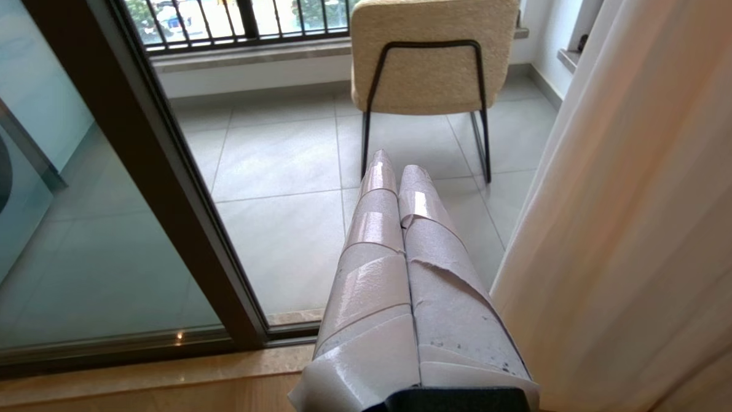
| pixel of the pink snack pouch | pink snack pouch not found |
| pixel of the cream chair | x=433, y=49 |
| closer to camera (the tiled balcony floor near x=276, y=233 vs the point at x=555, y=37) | the tiled balcony floor near x=276, y=233 |
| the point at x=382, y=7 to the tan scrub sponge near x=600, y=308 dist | not found |
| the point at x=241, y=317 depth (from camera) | 3.5 feet |
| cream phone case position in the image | cream phone case not visible |
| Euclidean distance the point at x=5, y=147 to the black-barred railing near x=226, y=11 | 5.4 feet |
